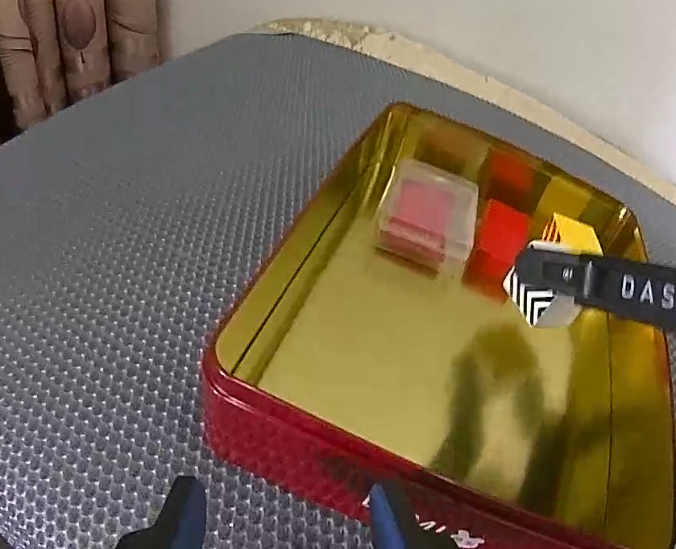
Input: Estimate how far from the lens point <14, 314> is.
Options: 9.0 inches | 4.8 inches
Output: 9.0 inches
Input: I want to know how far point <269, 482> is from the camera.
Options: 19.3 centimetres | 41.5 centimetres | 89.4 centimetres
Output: 19.3 centimetres
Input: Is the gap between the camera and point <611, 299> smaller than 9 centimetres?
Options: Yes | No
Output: No
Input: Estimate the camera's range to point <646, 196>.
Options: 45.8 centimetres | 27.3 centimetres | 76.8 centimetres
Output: 45.8 centimetres
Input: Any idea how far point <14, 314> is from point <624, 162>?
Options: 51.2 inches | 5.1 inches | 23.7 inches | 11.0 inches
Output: 23.7 inches
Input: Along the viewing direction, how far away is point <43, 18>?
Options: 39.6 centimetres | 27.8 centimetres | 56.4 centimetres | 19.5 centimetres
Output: 56.4 centimetres
